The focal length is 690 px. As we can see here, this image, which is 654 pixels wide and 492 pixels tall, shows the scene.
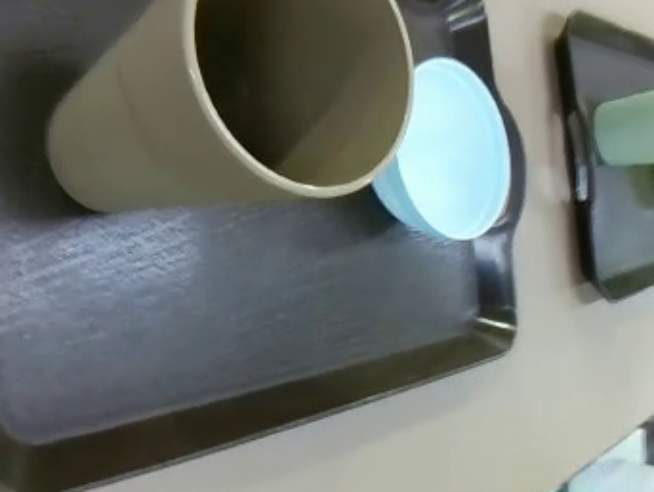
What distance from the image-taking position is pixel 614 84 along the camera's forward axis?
703mm

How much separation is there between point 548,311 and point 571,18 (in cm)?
27.7

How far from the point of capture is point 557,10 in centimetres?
63.7

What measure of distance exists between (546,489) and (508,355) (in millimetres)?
143

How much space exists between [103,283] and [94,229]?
1.02 inches

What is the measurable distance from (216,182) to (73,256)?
0.451ft

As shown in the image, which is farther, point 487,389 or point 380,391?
point 487,389

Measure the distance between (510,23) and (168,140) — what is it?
45.6 centimetres

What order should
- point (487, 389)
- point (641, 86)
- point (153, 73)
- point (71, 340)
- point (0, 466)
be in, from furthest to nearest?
point (641, 86) → point (487, 389) → point (71, 340) → point (0, 466) → point (153, 73)

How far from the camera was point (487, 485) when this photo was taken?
515 mm

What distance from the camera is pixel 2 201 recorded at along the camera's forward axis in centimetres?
29.1

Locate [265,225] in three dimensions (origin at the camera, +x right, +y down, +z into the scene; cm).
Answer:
(-3.5, -1.1, 38.8)

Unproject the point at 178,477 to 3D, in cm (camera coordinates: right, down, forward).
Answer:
(-8.0, 12.0, 34.4)

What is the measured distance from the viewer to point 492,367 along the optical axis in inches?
20.75

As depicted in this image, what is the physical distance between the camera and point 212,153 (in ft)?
0.628

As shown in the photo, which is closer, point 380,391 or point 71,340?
point 71,340

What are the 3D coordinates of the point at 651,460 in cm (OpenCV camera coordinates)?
(147.9, 97.8, 281.7)

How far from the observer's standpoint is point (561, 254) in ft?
1.995

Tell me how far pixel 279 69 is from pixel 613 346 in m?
0.536

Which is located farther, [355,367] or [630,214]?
[630,214]

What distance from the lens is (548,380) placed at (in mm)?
581

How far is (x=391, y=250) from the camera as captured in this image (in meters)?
0.455

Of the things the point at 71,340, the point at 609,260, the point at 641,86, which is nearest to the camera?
the point at 71,340
